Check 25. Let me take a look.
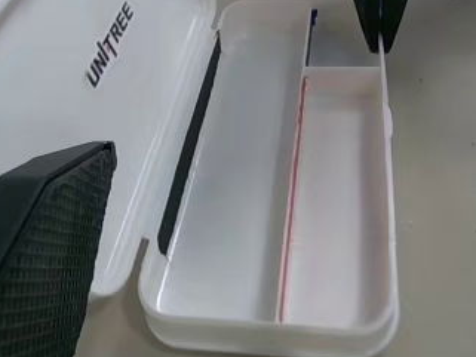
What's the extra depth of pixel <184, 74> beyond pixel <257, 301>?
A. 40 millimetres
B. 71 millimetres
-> B. 71 millimetres
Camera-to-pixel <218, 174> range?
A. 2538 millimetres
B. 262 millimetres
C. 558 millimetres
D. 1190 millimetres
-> B. 262 millimetres
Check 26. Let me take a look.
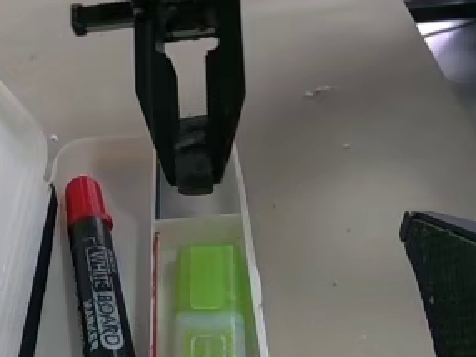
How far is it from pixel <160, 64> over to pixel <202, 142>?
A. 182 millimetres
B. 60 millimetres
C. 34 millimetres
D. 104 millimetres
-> C. 34 millimetres
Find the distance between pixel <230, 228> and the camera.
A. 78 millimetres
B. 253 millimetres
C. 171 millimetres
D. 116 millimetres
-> B. 253 millimetres
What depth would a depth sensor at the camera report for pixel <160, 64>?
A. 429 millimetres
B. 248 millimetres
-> B. 248 millimetres
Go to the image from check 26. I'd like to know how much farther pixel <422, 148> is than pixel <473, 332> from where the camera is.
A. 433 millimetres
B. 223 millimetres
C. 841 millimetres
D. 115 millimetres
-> B. 223 millimetres
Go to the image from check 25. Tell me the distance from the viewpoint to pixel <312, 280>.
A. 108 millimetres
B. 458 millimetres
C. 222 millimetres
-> C. 222 millimetres
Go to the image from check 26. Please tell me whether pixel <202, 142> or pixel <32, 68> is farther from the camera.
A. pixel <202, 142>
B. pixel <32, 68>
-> B. pixel <32, 68>
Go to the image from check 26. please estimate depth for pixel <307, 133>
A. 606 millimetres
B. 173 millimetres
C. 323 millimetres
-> C. 323 millimetres
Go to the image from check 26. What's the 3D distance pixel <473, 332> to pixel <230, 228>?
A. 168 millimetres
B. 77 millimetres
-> A. 168 millimetres
